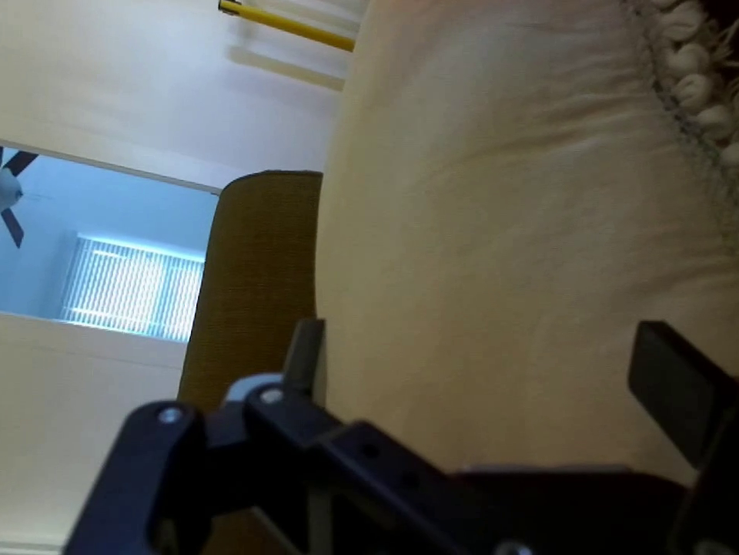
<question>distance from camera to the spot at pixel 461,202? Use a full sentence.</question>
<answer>The distance between the lens and the spot at pixel 461,202 is 25.2 centimetres.</answer>
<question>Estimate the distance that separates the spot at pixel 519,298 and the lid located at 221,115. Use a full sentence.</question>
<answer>I can't find the lid in this picture.</answer>
